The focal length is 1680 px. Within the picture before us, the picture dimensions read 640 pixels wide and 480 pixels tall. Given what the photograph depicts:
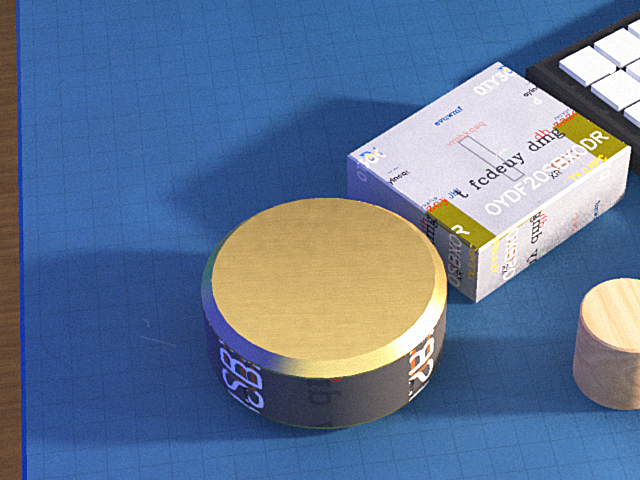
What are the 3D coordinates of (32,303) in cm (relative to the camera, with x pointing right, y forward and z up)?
(-10.6, 61.9, -2.3)

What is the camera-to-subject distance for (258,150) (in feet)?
2.212

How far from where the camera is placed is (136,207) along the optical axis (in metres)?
0.653

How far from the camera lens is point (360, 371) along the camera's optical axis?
551 mm

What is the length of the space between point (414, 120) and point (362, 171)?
0.032 m

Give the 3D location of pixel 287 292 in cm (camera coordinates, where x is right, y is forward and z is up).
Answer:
(-1.1, 57.1, -1.8)

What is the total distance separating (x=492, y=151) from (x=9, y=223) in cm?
95.6

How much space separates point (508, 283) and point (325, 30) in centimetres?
16.6

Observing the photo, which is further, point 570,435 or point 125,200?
point 125,200

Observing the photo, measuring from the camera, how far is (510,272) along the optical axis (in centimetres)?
61.7

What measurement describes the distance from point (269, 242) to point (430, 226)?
2.44 inches

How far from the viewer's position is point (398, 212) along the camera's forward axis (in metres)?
0.622

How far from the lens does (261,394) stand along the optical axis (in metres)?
0.565

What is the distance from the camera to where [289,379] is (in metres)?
0.552

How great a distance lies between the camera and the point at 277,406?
1.854ft

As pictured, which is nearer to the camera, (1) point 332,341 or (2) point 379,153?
(1) point 332,341

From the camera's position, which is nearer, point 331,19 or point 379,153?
point 379,153
